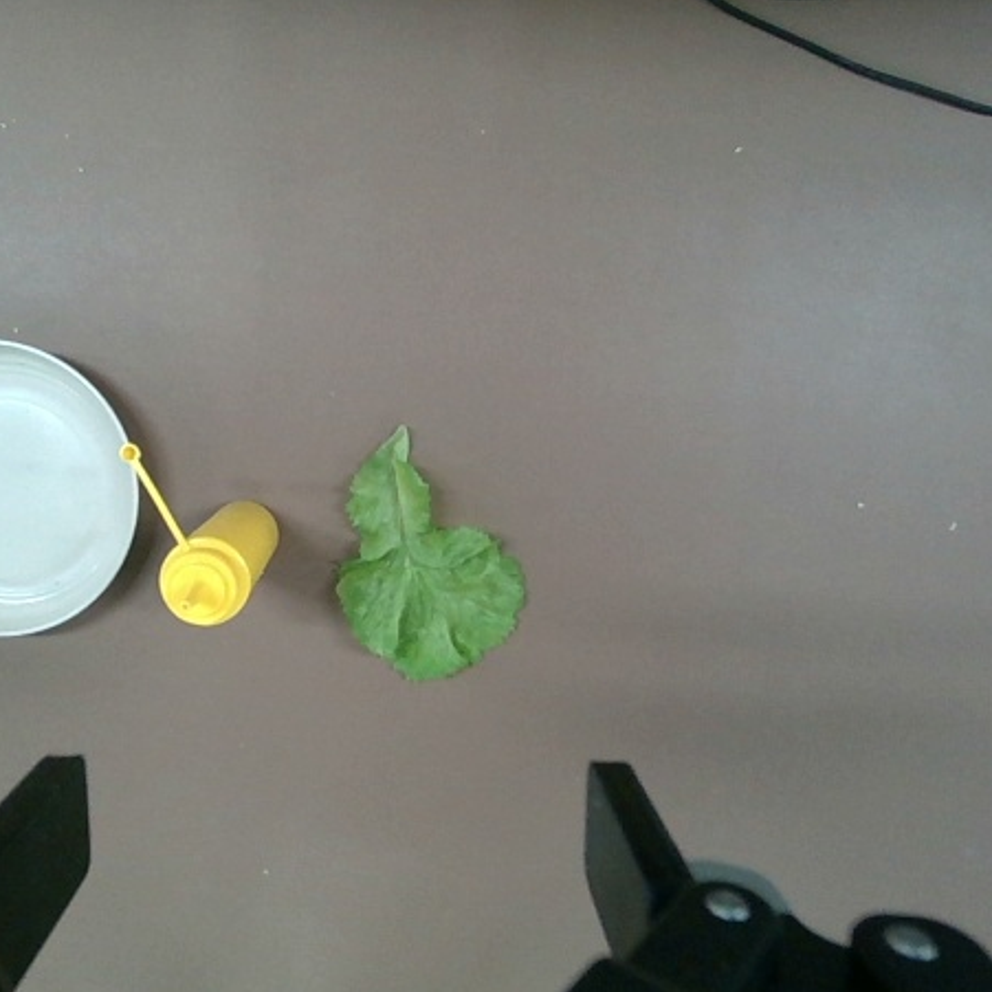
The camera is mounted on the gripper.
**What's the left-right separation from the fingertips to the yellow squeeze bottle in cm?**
Left: 8.0 centimeters.

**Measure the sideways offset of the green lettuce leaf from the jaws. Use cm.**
Right: 3.5 centimeters.

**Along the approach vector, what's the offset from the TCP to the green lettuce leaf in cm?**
39.6 centimeters.

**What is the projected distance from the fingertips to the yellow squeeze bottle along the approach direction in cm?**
26.5 centimeters.

